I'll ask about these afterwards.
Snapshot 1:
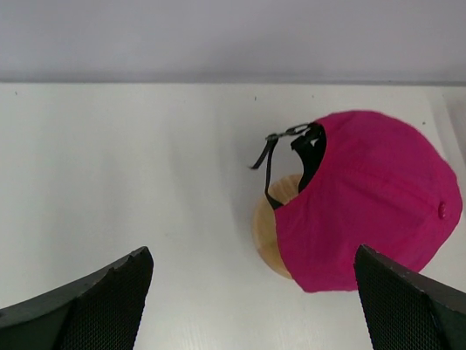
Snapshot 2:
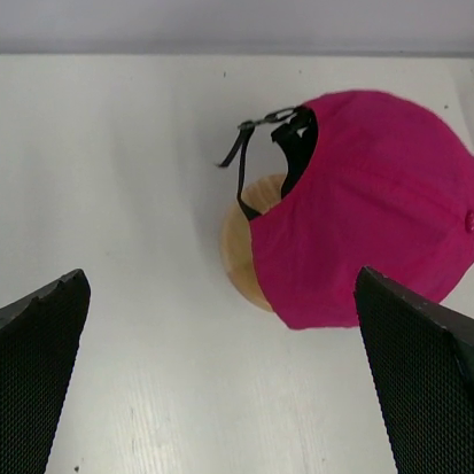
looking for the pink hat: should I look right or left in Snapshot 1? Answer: Right
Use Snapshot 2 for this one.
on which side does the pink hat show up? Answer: Right
